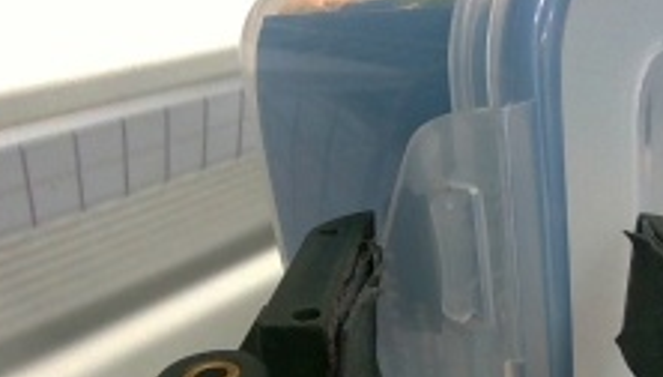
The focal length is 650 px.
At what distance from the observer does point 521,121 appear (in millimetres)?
91

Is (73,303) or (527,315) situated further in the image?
(73,303)

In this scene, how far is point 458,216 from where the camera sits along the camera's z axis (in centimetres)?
10.1

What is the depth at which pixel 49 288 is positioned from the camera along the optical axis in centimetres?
34.4

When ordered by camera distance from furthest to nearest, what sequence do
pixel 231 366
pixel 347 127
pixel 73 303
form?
1. pixel 73 303
2. pixel 347 127
3. pixel 231 366

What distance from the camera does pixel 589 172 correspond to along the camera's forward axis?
0.344 feet

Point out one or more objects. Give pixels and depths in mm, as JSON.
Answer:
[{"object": "container", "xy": [646, 112], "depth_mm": 127}]

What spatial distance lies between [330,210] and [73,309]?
225 mm

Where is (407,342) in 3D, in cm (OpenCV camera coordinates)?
(1.5, 3.1, 12.8)

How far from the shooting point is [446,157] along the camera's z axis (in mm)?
99

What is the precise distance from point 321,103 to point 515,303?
0.07 meters

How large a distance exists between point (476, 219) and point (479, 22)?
0.096 ft

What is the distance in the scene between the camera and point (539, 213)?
9.3 cm

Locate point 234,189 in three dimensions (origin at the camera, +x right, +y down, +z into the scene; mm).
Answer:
(-59, 2, 424)

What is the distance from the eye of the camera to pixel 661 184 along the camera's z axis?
14.3 cm

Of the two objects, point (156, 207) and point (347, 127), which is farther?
point (156, 207)

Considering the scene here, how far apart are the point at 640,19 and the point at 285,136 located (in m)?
0.09

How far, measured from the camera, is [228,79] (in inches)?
17.06
